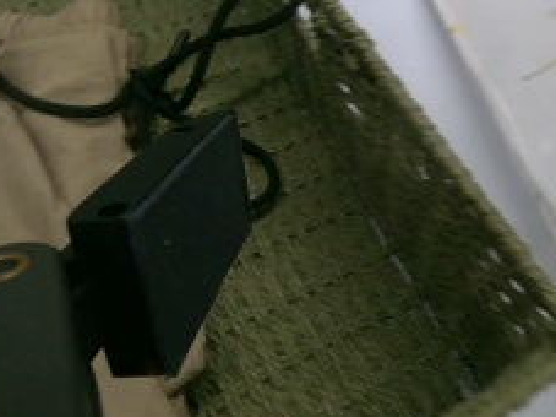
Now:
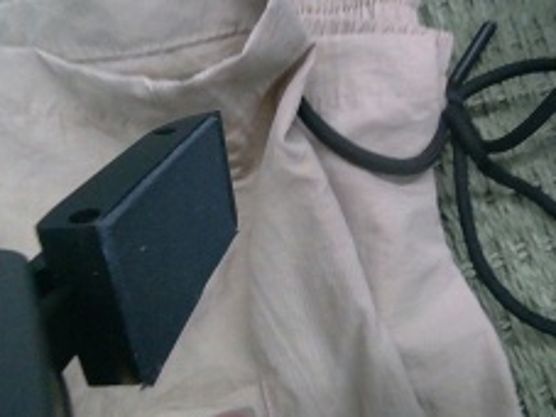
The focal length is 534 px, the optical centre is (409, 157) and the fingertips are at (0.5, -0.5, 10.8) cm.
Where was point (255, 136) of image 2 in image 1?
out of view
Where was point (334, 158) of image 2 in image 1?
[31, 112]
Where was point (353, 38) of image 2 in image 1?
[46, 39]
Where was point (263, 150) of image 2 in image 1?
out of view
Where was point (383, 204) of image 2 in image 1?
[68, 135]
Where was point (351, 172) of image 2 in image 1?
[43, 119]
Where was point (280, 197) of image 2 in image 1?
out of view
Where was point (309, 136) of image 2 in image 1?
[10, 100]
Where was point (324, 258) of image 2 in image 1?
[14, 166]
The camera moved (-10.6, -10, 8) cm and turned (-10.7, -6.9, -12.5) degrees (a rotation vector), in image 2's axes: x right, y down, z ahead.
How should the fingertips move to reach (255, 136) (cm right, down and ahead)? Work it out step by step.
Same point in image 1: out of view, so can't triangulate
Estimated depth ~ 16.0 cm
Right of the camera = (x - centre x) * depth / focal length = (255 - 409) * 16.0 / 534 = -4.6 cm
Down from the camera = (y - centre y) * depth / focal length = (136 - 157) * 16.0 / 534 = -0.6 cm
Offset = (right, down, depth) - fingertips = (-4.6, -0.6, 16.0) - (0.5, -0.5, 10.8) = (-5.1, -0.1, 5.2) cm
Between the fingers? no
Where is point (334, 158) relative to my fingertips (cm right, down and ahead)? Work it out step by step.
Same point in image 1: (31, 112)
Lens distortion: small
Corrected for the turn = (31, 112) rotated by (10.7, 6.9, 12.5) degrees = (134, -57)
Disparity in y = -57 - 158 = -215 px
Pixels from centre = -57 - 157 = -214 px
Depth = (focal length * move down - pixels from centre * move ahead) / disparity = (534 * (-10) - (-214) * 8) / (-215) = (-5340 - (-1712)) / (-215) = -3628 / (-215) = 16.9 cm
Right of the camera = (x - centre x) * depth / focal length = (334 - 409) * 16.9 / 534 = -2.4 cm
Down from the camera = (y - centre y) * depth / focal length = (158 - 157) * 16.9 / 534 = 0.0 cm
Offset = (right, down, depth) - fingertips = (-2.4, 0.0, 16.9) - (0.5, -0.5, 10.8) = (-2.9, 0.5, 6.1) cm
Between the fingers? no
